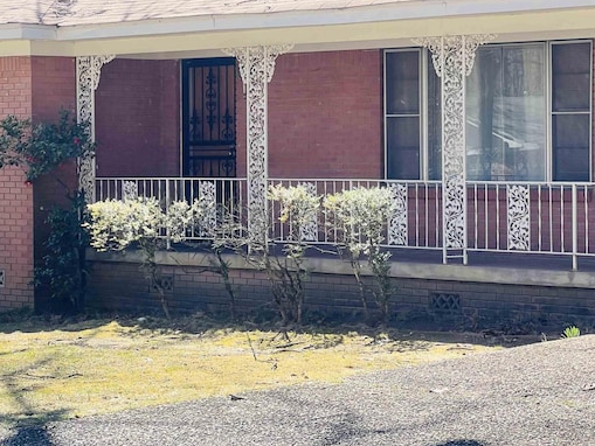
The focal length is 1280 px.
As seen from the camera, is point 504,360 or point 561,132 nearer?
point 504,360

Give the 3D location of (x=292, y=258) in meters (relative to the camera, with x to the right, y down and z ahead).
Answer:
(-0.05, 0.35, 12.48)

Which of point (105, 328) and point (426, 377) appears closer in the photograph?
point (426, 377)

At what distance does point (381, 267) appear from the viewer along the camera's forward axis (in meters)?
12.0

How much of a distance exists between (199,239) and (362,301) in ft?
9.80

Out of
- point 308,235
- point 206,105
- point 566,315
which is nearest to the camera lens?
point 566,315

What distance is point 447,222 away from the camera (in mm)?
12369

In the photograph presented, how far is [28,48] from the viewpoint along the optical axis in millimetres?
14124

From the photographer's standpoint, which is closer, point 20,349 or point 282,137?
point 20,349

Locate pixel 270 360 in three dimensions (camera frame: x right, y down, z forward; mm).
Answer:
(-225, 1148, 10699)

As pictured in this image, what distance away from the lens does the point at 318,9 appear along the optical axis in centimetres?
1230

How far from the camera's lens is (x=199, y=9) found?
526 inches

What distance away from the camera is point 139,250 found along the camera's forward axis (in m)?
14.3

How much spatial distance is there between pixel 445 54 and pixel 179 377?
4359 millimetres

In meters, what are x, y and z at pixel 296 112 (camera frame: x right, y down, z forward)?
(-0.01, -1.29, 14.93)

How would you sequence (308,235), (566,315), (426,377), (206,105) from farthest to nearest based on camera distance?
(206,105) → (308,235) → (566,315) → (426,377)

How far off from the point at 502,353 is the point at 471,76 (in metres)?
4.74

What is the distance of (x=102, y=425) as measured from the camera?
790 cm

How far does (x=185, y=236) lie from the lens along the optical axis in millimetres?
13905

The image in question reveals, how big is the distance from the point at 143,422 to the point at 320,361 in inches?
112

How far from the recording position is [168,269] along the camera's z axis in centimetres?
1415

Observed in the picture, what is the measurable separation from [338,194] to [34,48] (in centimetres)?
417

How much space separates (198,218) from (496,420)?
6457 mm
